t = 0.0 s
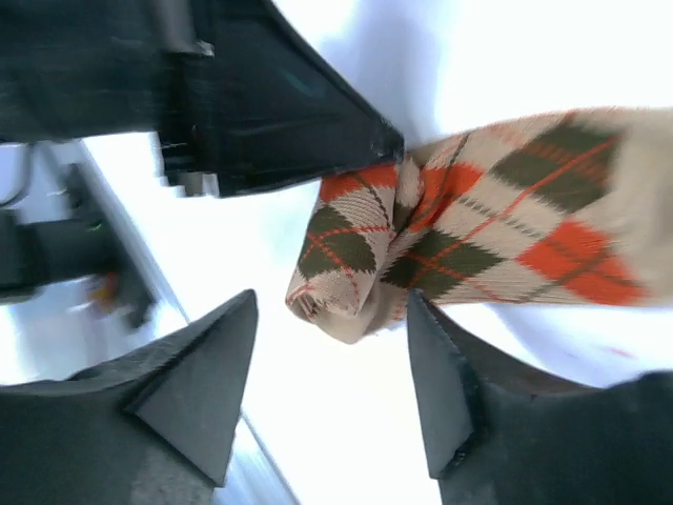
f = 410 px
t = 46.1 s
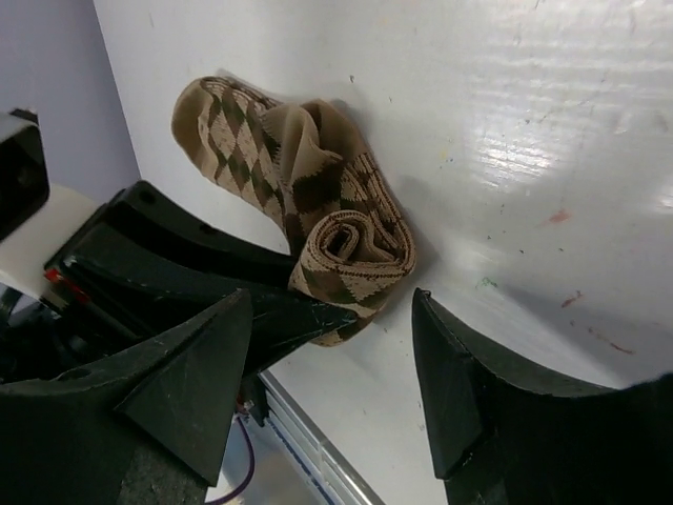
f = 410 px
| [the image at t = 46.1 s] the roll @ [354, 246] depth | 0.167 metres. |
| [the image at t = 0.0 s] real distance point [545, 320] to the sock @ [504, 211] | 0.051 metres. |
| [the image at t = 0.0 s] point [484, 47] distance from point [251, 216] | 0.179 metres. |
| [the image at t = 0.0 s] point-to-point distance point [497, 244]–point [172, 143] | 0.136 metres. |
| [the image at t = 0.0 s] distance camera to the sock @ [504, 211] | 0.178 metres. |
